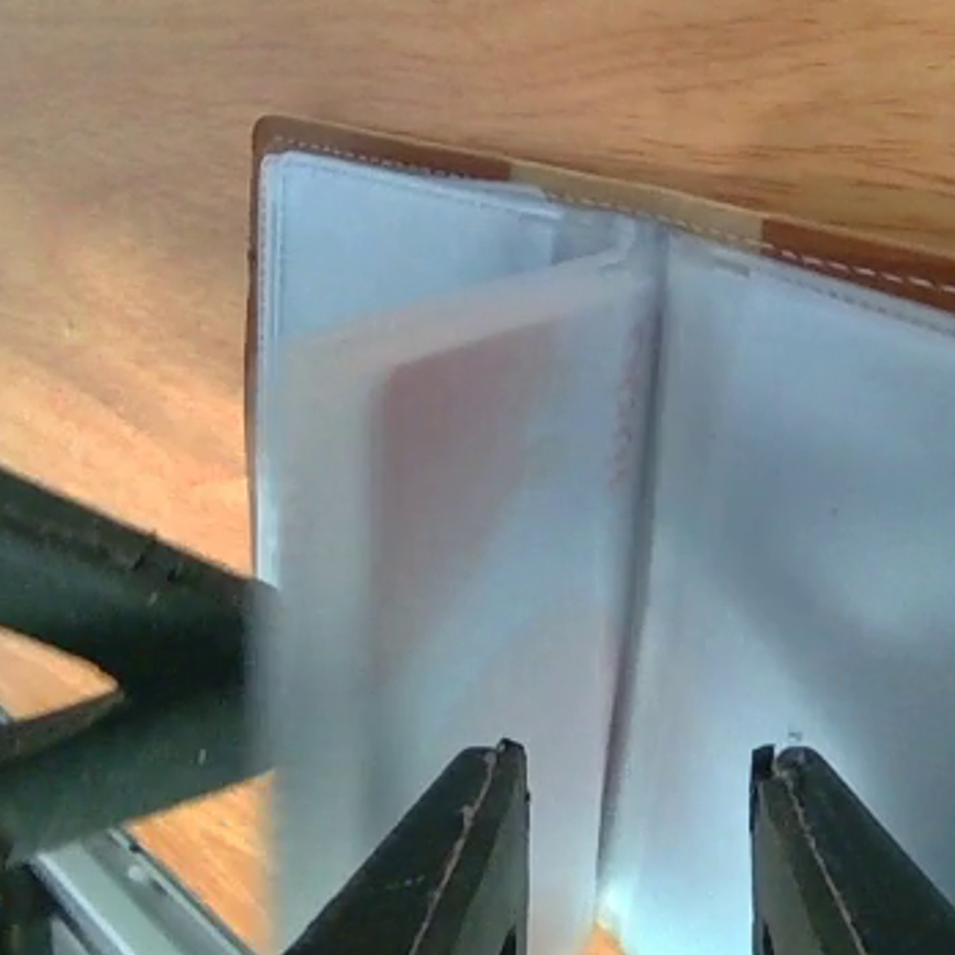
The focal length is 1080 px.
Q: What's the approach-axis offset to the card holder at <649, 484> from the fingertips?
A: 3.6 cm.
